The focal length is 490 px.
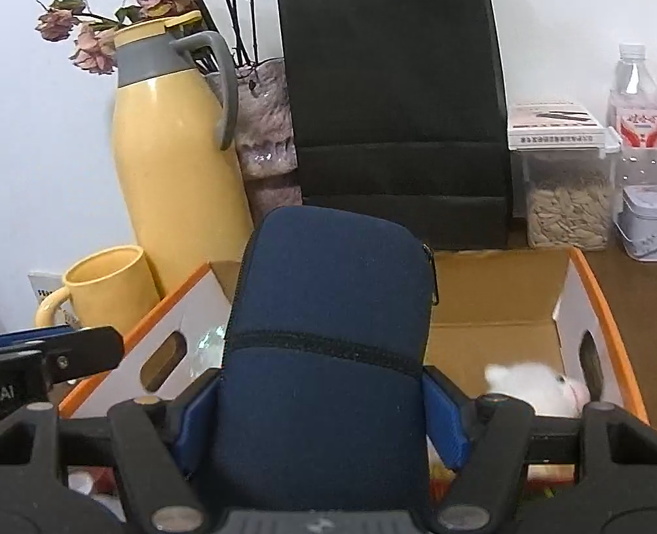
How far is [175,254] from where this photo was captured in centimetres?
51.1

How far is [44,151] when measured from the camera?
960 millimetres

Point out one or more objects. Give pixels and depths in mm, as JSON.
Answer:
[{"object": "blue pouch", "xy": [325, 343], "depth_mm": 125}]

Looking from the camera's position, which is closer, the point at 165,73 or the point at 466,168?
the point at 165,73

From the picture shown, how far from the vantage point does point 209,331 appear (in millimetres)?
424

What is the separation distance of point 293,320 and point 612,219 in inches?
20.00

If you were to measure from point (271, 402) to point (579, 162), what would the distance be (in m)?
0.456

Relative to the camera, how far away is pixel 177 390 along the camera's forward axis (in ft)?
1.219

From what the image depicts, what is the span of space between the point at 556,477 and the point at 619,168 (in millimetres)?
445

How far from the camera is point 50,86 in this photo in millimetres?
868

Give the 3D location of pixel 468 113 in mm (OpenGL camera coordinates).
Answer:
(148, 162, -484)

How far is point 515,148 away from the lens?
432 mm

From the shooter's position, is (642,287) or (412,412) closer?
(412,412)

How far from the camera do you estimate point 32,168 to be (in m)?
1.003

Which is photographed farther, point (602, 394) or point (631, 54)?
point (631, 54)

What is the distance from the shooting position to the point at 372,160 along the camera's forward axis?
0.560m

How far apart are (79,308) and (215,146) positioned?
221 mm

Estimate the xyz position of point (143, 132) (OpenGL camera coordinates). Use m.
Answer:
(-0.191, 0.139, -0.467)
